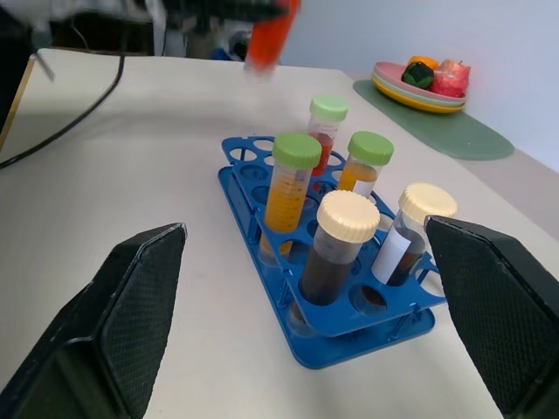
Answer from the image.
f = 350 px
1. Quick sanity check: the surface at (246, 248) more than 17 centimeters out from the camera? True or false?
true
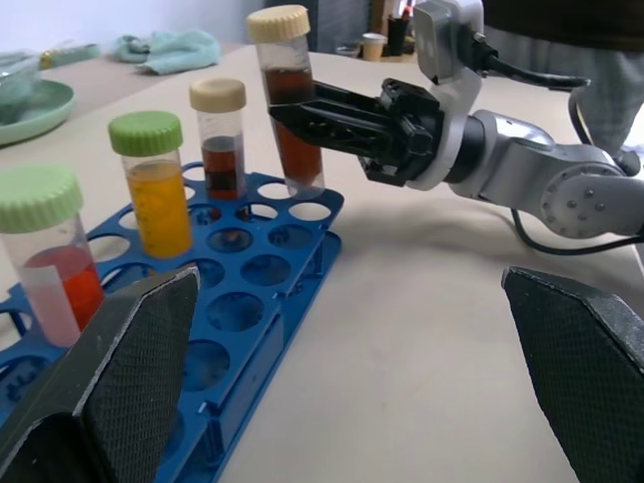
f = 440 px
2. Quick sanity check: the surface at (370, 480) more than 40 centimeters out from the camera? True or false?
false
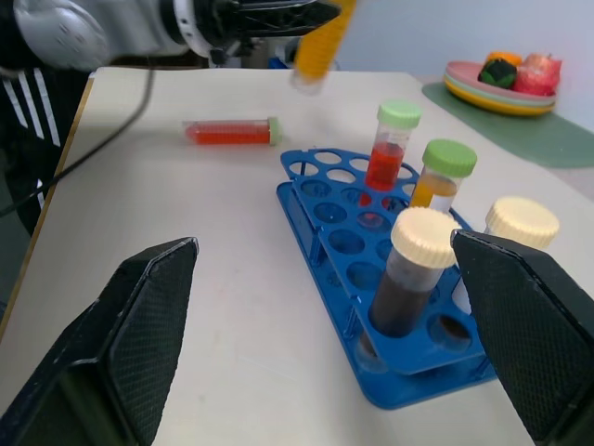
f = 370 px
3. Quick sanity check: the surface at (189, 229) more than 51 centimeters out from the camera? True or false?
false
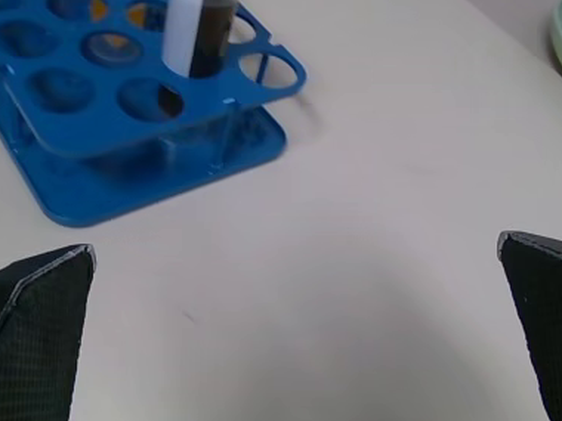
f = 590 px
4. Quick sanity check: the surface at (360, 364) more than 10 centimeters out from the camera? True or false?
true
